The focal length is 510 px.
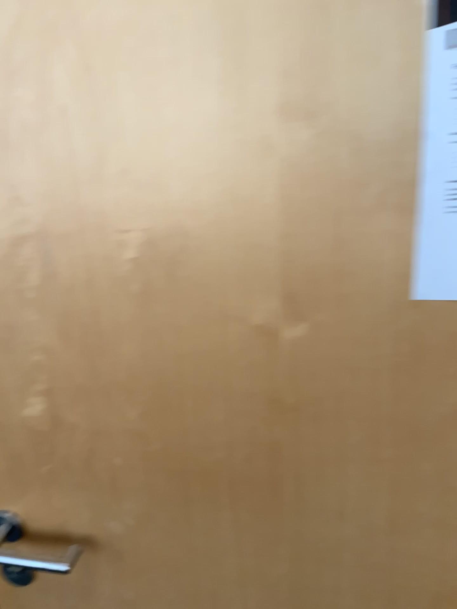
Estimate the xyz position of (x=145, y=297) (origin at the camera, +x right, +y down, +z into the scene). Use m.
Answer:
(-0.10, 0.00, 0.61)

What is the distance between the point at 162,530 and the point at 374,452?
32 centimetres

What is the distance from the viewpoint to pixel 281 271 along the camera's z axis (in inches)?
22.4

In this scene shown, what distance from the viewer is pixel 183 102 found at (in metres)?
0.53

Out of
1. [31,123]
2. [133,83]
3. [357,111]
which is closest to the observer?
[357,111]

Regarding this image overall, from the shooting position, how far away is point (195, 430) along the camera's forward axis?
2.16ft

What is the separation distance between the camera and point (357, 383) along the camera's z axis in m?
0.59

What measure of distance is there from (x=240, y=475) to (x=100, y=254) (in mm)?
335

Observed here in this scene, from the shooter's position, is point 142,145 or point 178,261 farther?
point 178,261

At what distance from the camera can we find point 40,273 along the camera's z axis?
62 cm

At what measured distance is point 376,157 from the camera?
0.51 metres

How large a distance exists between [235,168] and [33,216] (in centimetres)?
25

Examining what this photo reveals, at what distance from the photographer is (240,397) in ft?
2.07

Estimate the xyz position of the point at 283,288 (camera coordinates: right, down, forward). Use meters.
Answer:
(0.06, -0.01, 0.57)

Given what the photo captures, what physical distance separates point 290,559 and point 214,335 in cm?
34

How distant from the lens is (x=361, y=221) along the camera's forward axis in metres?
0.54

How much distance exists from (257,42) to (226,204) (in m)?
0.16

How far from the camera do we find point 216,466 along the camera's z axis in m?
0.67

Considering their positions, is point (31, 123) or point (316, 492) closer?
point (31, 123)

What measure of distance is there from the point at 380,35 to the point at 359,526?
1.86 feet

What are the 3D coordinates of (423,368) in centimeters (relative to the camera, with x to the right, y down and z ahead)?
(22, 8, 57)

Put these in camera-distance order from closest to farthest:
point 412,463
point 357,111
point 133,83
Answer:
point 357,111
point 133,83
point 412,463

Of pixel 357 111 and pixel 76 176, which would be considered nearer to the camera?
pixel 357 111
